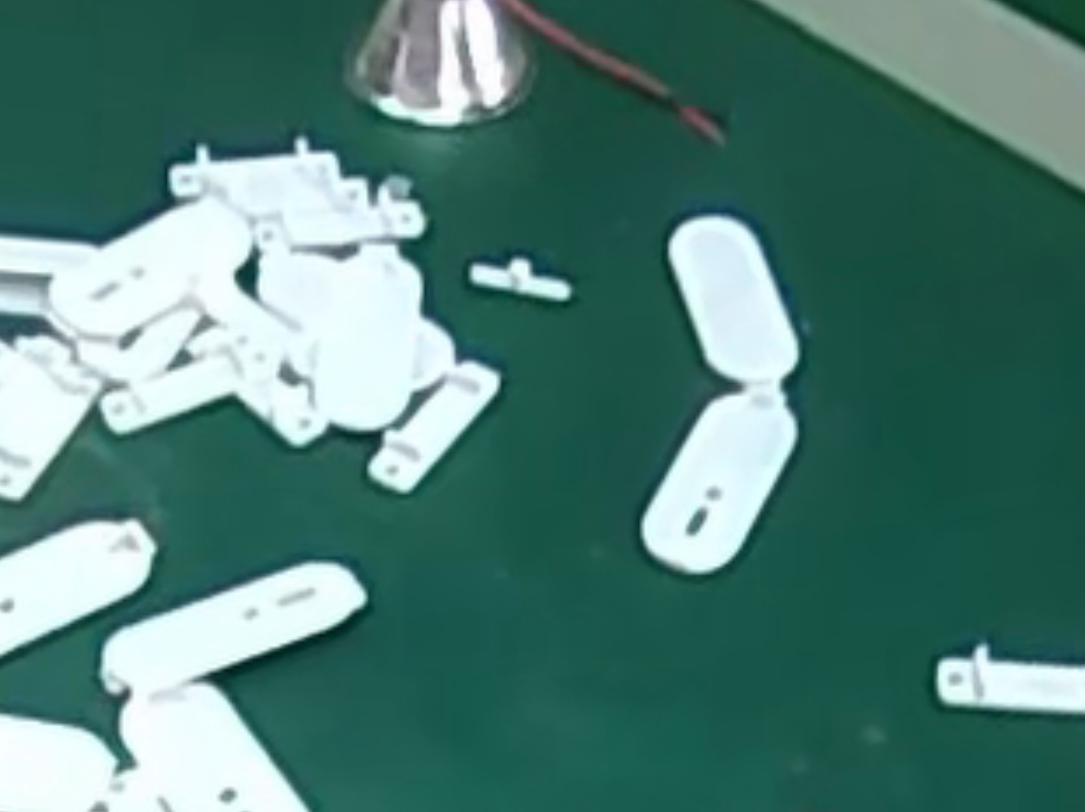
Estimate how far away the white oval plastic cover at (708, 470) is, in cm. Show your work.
Opposite edges: (772, 387), (670, 571)
True size ≈ 4.2 cm
Apparent size = √((772 - 670)² + (571 - 387)²) = 210 px
Focal length ≈ 2200 px
Distance = focal length × true size / apparent size = 2200 × 4.2 / 210 = 44.0 cm
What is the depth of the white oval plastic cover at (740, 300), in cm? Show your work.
Opposite edges: (701, 214), (765, 389)
True size ≈ 4.0 cm
Apparent size = √((765 - 701)² + (389 - 214)²) = 186 px
Distance = focal length × true size / apparent size = 2200 × 4.0 / 186 = 47.3 cm
